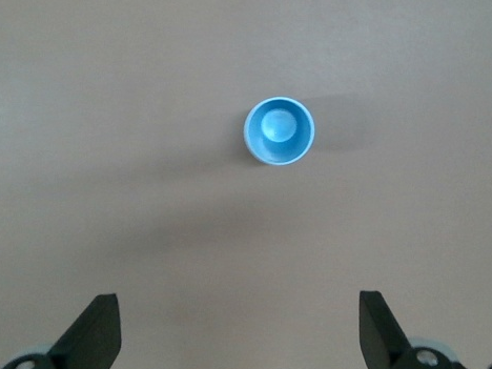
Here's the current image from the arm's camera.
How much do the fingers need to go left or right to get in line with the light-blue cup at x=279, y=130? Measure in inches.

Estimate: 1.3 in right.

find the forward offset of the light-blue cup at x=279, y=130 from the fingertips along the gripper's pointing direction
Measure in inches.

Approx. 16.4 in.

